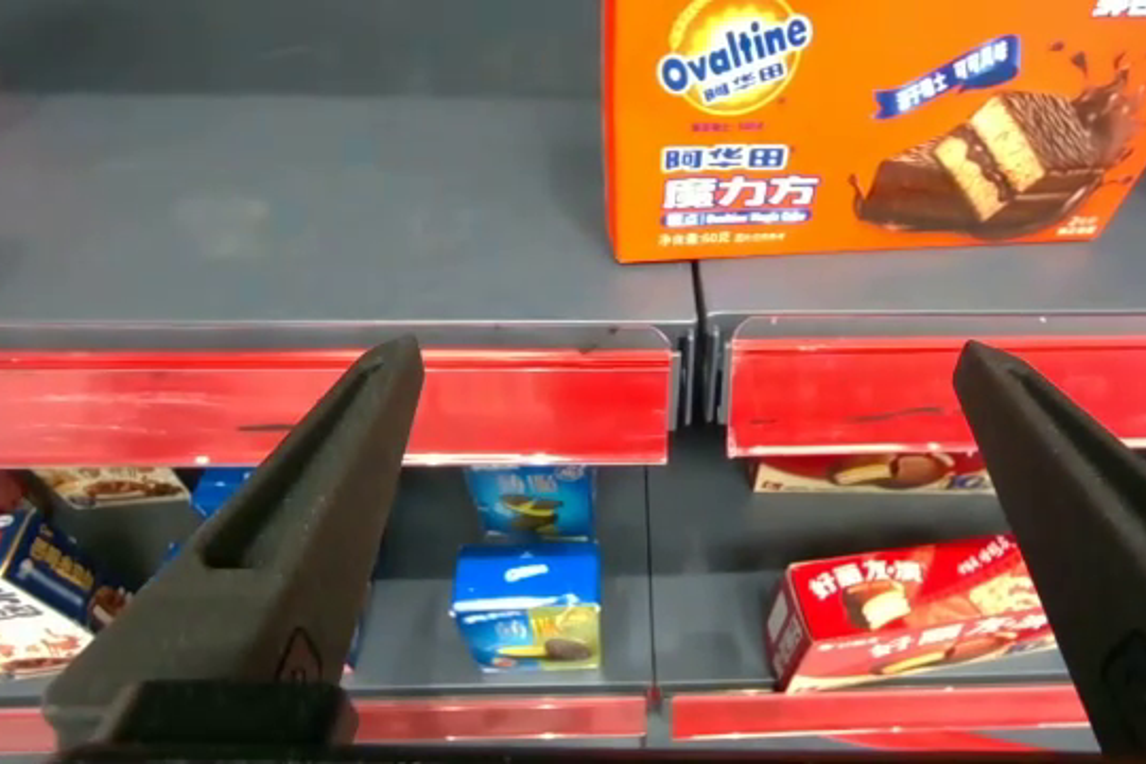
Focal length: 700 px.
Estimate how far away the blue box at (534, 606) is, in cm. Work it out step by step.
Real size ≈ 9.4 cm
Edges: (453, 606), (599, 606)
Size in pixels = 599 - 453 = 146 px
Distance = focal length × real size / size in pixels = 700 × 9.4 / 146 = 45.1 cm
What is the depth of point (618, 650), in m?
0.549
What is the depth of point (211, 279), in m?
0.234
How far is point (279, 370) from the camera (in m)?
0.216
